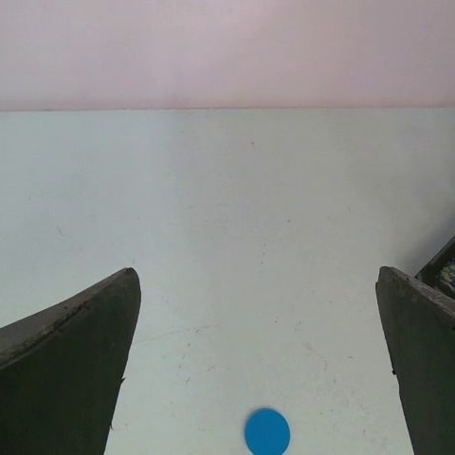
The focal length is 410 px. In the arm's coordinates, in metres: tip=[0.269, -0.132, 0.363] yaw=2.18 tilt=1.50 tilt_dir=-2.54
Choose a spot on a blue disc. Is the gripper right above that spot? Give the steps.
Blue disc: at (266, 424)
Spot straight below the gripper: (201, 435)
Offset right in the picture ≈ 0.070 m
Offset up in the picture ≈ 0.012 m
Picture right, in the arm's axes = (cos(yaw), sin(yaw)) = (cos(2.18), sin(2.18)) = (-0.572, 0.820)
Picture up, in the arm's axes = (-sin(yaw), cos(yaw)) = (-0.820, -0.572)
Move = offset right · picture right + offset up · picture up = 0.070 · (-0.572, 0.820) + 0.012 · (-0.820, -0.572) = (-0.050, 0.051) m
Goal = tip + move = (0.269, -0.132) + (-0.050, 0.051) = (0.219, -0.081) m
Distance to move = √((-0.050)² + 0.051²) = 0.071 m
Lined up (within 0.02 m)? 0.071 ≥ 0.02, so no
